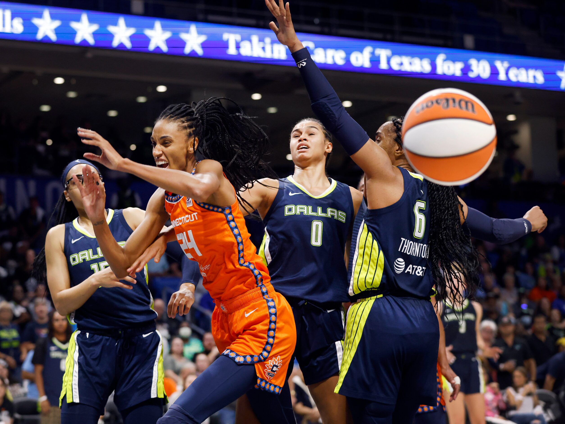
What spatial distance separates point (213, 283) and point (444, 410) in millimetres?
2218

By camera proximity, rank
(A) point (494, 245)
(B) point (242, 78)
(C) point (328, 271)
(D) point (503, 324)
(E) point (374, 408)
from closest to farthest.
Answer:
(E) point (374, 408), (C) point (328, 271), (D) point (503, 324), (B) point (242, 78), (A) point (494, 245)

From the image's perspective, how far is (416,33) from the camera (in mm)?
13993

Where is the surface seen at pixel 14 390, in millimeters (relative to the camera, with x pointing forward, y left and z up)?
(7807, 3275, -2183)

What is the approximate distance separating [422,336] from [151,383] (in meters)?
1.54

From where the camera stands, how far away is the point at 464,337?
7126 millimetres

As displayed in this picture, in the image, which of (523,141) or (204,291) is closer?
(204,291)

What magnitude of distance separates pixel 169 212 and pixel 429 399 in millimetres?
1677

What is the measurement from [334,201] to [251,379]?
1365 millimetres

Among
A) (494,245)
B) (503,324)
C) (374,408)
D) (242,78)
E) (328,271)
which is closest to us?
(374,408)

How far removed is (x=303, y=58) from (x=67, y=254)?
1.83 meters

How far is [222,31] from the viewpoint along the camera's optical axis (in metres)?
10.8

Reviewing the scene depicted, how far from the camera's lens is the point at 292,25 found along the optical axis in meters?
3.28

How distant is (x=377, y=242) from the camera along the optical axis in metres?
3.24

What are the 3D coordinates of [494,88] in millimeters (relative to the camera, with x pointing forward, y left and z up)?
(13392, -4438, 2594)

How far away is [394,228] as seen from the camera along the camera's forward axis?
3.22 meters

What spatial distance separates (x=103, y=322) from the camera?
3697mm

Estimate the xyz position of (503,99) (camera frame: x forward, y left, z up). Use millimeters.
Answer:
(14814, -5129, 2597)

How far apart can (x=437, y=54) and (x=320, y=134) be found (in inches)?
348

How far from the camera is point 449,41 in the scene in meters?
13.9

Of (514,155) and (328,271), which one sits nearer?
(328,271)

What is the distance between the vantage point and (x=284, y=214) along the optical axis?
3.94 meters
